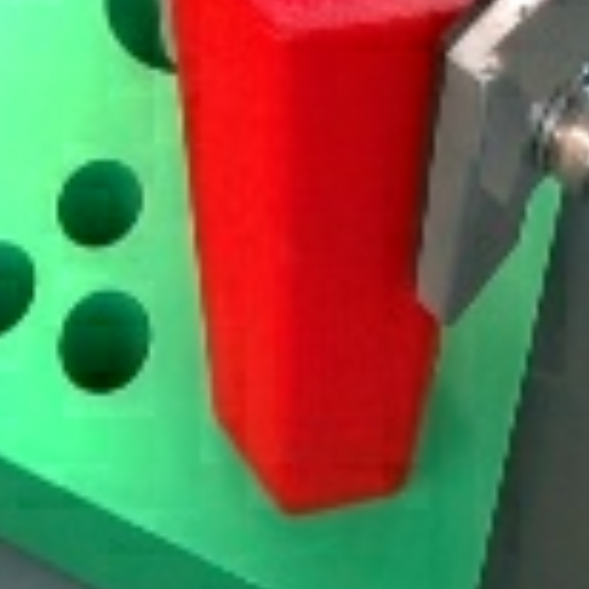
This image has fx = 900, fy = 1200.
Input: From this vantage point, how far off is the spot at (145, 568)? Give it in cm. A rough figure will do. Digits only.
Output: 21
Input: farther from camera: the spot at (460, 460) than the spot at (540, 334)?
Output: No.
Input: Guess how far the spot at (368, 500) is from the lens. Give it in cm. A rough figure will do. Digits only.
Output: 19
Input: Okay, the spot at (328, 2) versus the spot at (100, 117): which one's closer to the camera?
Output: spot at (328, 2)
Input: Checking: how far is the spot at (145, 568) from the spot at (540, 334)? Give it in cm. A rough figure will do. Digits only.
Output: 13
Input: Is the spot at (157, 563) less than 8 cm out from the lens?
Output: No.
